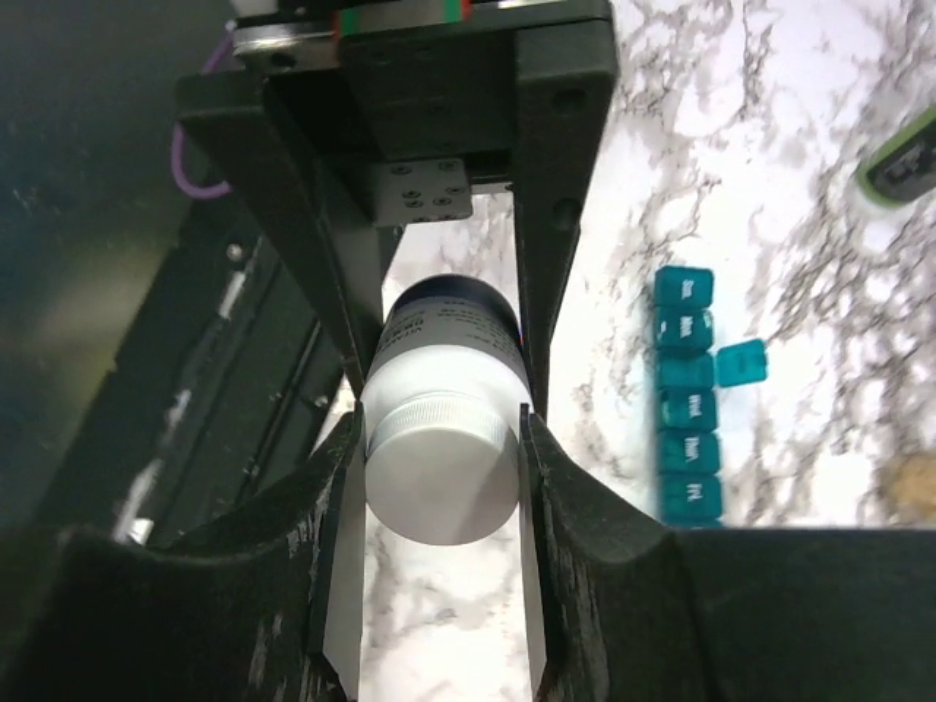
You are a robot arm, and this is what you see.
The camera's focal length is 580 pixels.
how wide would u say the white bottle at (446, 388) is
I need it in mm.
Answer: About 41 mm
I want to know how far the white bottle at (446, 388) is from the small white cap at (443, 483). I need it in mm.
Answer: About 24 mm
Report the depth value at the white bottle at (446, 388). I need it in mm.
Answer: About 145 mm
